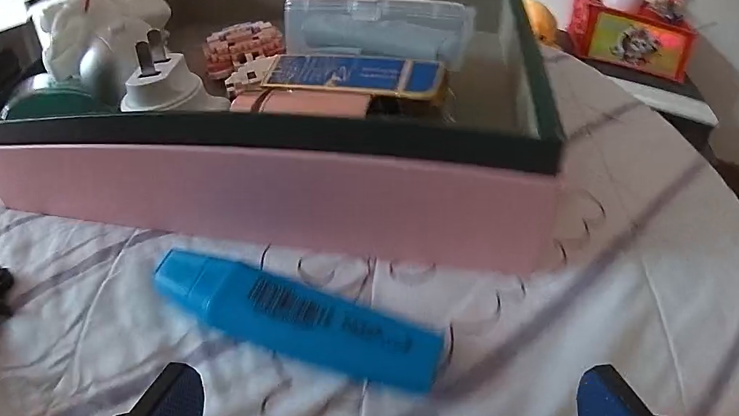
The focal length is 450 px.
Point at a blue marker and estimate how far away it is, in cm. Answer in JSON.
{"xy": [268, 310], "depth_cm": 13.3}
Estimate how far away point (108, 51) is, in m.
0.164
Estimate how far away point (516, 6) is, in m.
0.228
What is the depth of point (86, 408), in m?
0.118
